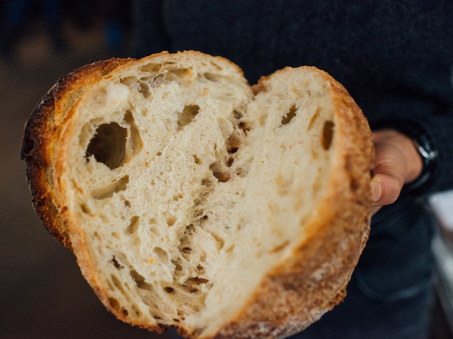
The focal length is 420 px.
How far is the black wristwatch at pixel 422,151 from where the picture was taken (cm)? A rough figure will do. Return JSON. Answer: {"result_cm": 36}
